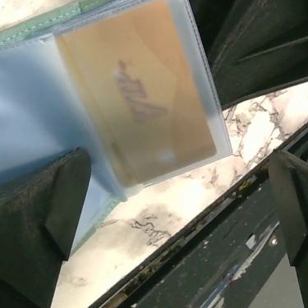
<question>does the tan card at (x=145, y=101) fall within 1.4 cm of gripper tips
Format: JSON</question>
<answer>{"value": false}</answer>
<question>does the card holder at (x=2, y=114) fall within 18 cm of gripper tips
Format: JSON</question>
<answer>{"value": true}</answer>
